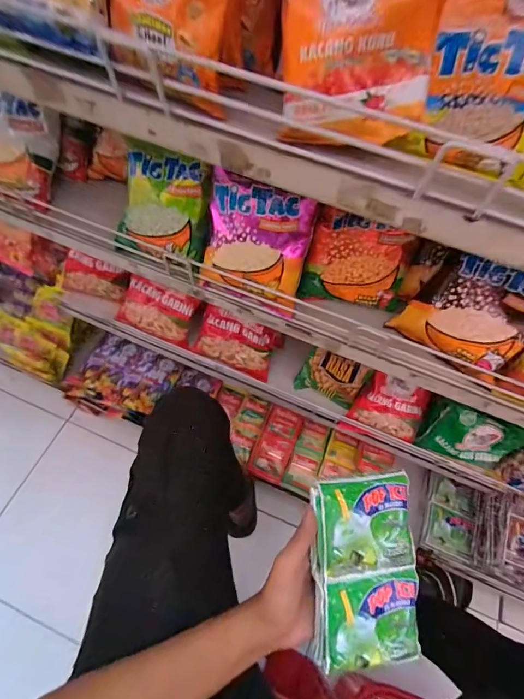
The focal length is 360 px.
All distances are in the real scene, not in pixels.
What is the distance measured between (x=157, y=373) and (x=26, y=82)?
0.59 m

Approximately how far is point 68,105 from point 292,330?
29.8 cm

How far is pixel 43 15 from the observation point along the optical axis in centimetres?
24.6

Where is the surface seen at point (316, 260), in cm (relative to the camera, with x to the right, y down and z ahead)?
(6.1, -9.9, 39.7)

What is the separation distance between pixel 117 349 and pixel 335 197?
0.75 metres

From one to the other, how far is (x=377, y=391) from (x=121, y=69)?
51.2cm

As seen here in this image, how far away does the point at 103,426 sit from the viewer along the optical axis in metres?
1.07

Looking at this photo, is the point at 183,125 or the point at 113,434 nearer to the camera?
the point at 183,125

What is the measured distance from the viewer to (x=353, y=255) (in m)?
0.38

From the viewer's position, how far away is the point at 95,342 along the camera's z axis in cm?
89.6

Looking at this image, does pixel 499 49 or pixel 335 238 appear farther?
pixel 335 238

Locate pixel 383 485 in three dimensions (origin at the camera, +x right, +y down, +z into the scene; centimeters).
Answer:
(11.9, 13.2, 34.5)

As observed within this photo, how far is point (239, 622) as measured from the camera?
32.4cm

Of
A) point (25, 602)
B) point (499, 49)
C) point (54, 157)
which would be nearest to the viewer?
point (499, 49)

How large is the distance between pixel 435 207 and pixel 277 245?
16.5 centimetres

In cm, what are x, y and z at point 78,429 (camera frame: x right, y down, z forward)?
(-51.9, 22.6, 100.3)

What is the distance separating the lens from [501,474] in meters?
0.56

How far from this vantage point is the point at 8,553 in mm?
914

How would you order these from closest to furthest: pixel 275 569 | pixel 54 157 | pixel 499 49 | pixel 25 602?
pixel 499 49, pixel 275 569, pixel 54 157, pixel 25 602

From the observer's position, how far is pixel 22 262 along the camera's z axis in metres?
0.67

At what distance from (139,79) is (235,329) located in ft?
1.29

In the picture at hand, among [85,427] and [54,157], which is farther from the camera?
[85,427]

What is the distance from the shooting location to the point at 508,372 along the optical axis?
1.268 ft
